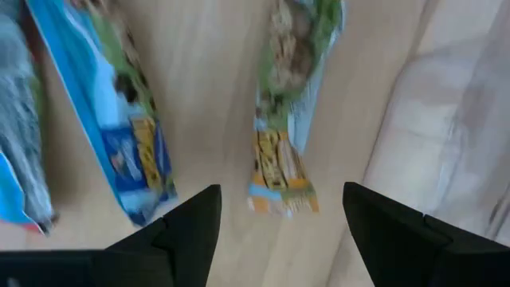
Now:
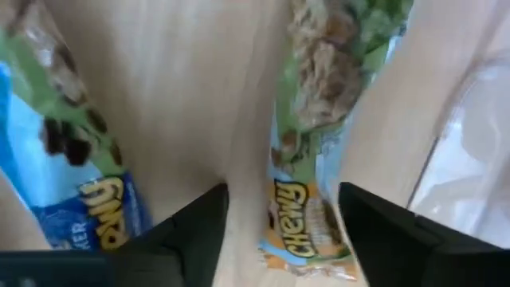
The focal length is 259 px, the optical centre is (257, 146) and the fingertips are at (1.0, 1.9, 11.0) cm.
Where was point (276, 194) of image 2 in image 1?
[258, 140]
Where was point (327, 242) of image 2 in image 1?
[294, 176]
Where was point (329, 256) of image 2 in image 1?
[297, 189]
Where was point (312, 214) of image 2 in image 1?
[283, 153]
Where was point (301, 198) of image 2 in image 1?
[275, 140]
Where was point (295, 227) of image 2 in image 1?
[271, 163]
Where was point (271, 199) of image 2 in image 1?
[256, 146]
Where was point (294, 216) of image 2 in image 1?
[270, 153]
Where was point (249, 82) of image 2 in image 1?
[243, 66]
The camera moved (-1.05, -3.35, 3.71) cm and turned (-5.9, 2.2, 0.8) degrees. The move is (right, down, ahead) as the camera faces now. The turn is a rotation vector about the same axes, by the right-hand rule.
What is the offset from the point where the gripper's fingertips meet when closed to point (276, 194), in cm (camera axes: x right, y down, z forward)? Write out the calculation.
In image 1: (258, 140)
Lens distortion: small
Corrected for the turn = (258, 140) rotated by (5.9, -2.2, -0.8) degrees = (248, 113)
Disparity in y = 113 − 194 = -81 px
Pixels from centre = 113 − 146 = -33 px
Depth = (focal length × move down − pixels from centre × move ahead) ÷ disparity = (259 × (-3.35) − (-33) × 3.71) ÷ (-81) = (-867.65 − (-122.43)) ÷ (-81) = -745.22 ÷ (-81) = 9.2 cm
Right of the camera = (x − centre x) × depth ÷ focal length = (276 − 257) × 9.2 ÷ 259 = 0.7 cm
Down from the camera = (y − centre y) × depth ÷ focal length = (194 − 146) × 9.2 ÷ 259 = 1.7 cm
Offset = (right, down, depth) − fingertips = (0.7, 1.7, 9.2) − (1.0, 1.9, 11.0) = (-0.3, -0.2, -1.8) cm
Would the fingertips close on that exact spot? yes
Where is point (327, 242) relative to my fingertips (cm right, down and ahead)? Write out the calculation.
In image 1: (294, 176)
Lens distortion: small
Corrected for the turn = (294, 176) rotated by (5.9, -2.2, -0.8) degrees = (284, 149)
Disparity in y = 149 − 242 = -93 px
Pixels from centre = 149 − 146 = 3 px
Depth = (focal length × move down − pixels from centre × move ahead) ÷ disparity = (259 × (-3.35) − 3 × 3.71) ÷ (-93) = (-867.65 − 11.13) ÷ (-93) = -878.78 ÷ (-93) = 9.4 cm
Right of the camera = (x − centre x) × depth ÷ focal length = (327 − 257) × 9.4 ÷ 259 = 2.5 cm
Down from the camera = (y − centre y) × depth ÷ focal length = (242 − 146) × 9.4 ÷ 259 = 3.5 cm
Offset = (right, down, depth) − fingertips = (2.5, 3.5, 9.4) − (1.0, 1.9, 11.0) = (1.5, 1.6, -1.6) cm
Would the fingertips close on that exact spot? maybe
